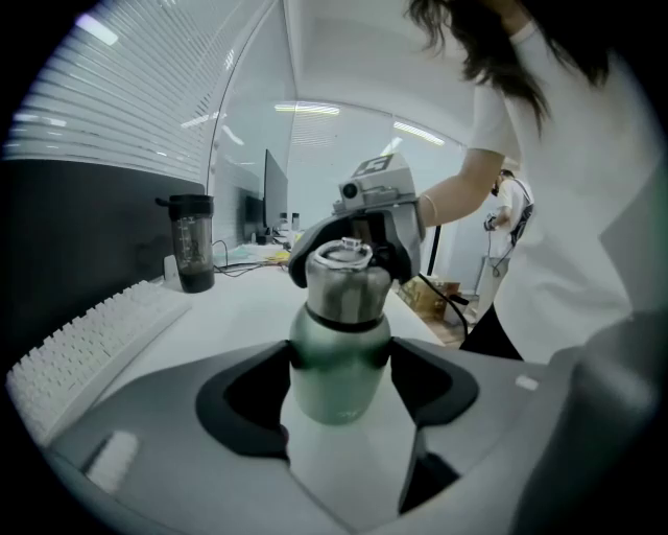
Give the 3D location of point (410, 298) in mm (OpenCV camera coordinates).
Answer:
(847, 377, 1637)

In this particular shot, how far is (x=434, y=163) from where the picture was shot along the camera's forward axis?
5.518ft

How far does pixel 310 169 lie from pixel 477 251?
2.745 m

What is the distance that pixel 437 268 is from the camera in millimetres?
2013

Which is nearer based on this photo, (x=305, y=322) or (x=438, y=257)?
(x=305, y=322)

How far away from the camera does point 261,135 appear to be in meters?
0.763

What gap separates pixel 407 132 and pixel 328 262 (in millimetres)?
2402

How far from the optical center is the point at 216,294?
0.270 m

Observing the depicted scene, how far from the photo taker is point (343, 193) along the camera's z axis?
0.172 meters

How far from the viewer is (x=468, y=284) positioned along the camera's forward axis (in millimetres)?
2166

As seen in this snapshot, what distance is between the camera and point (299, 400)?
4.17 inches

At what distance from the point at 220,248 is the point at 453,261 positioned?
2.660 metres

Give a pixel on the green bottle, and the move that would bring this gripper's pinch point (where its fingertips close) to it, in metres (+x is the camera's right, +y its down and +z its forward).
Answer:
(337, 393), offset (-0.006, 0.039, -0.016)

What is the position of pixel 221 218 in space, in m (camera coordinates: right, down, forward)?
(-0.467, -0.189, 0.553)

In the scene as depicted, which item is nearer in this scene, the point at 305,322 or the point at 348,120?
the point at 305,322

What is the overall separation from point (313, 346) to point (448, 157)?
9.022ft

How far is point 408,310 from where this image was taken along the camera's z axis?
10.97 inches
